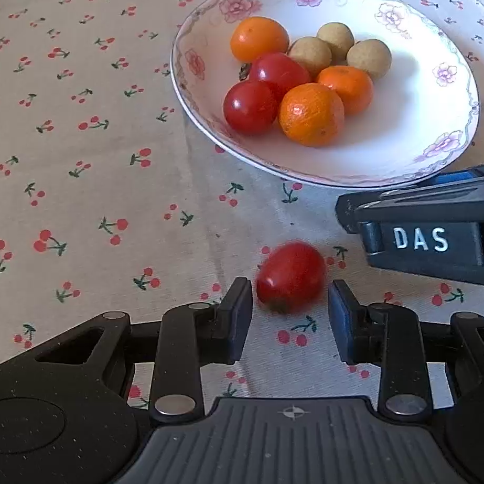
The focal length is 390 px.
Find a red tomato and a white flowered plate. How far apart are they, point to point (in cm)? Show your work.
Red tomato: pixel (292, 275), depth ≈ 16.4 cm
White flowered plate: pixel (420, 119), depth ≈ 23.6 cm
Offset in the image plane ≈ 11.6 cm
Depth offset = 23.6 - 16.4 = 7.2 cm
Distance = √(offset in the image plane² + depth offset²) = √(11.6² + 7.2²) = 13.7 cm
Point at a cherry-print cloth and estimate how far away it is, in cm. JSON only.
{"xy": [47, 183], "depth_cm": 18.9}
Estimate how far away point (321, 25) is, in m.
0.25
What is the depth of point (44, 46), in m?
0.24
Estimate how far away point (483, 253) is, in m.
0.08
